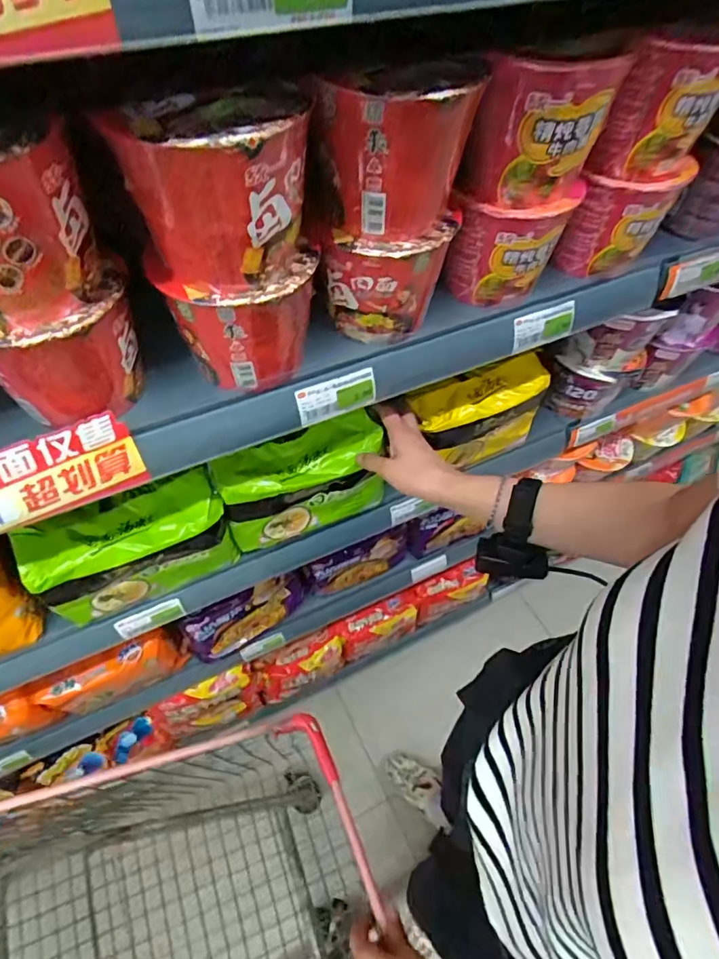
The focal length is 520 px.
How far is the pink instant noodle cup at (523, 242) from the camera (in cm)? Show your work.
Opposite edges: (451, 199), (583, 199)
Physical size ≈ 13.1 cm
Size in pixels = 583 − 451 = 132 px
Depth = focal length × physical size / size in pixels = 520 × 13.1 / 132 = 51.6 cm
